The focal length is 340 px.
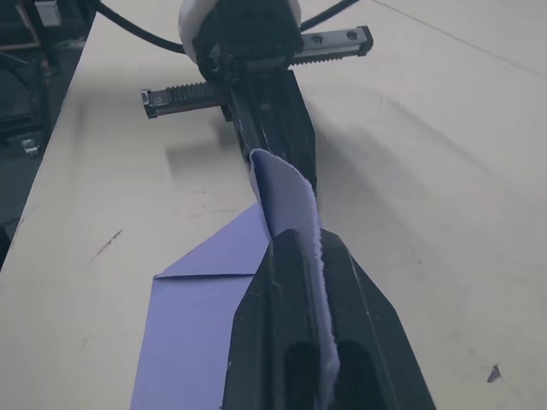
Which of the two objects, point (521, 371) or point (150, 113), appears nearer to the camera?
point (521, 371)

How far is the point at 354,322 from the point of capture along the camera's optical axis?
62 mm

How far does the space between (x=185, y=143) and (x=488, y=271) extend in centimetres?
16.8

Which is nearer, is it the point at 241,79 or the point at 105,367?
the point at 105,367

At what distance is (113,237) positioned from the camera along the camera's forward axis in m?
0.150

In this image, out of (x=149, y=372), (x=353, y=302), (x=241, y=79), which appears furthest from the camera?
(x=241, y=79)

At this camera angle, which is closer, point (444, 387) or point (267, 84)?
point (444, 387)

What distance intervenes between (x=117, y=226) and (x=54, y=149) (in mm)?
80

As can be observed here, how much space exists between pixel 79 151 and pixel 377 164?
17.2cm

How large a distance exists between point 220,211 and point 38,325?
8.3 centimetres

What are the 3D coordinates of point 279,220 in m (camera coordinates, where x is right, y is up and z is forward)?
(0.002, -0.006, 0.114)

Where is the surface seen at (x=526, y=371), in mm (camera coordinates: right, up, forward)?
(87, -58, 114)

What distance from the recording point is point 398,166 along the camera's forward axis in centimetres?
18.7

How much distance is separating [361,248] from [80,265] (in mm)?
120

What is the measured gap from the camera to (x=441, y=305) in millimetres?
129

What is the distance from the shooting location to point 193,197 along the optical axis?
0.169m

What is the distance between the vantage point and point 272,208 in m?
0.119

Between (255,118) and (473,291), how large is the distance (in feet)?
0.381

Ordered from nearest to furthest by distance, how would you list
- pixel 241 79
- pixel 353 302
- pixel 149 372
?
1. pixel 353 302
2. pixel 149 372
3. pixel 241 79

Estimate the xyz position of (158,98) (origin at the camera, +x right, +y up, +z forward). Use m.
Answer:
(-0.057, 0.051, 0.166)

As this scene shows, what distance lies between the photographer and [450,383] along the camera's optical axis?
0.110 meters

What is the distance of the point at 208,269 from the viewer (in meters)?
0.136

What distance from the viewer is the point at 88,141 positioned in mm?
201
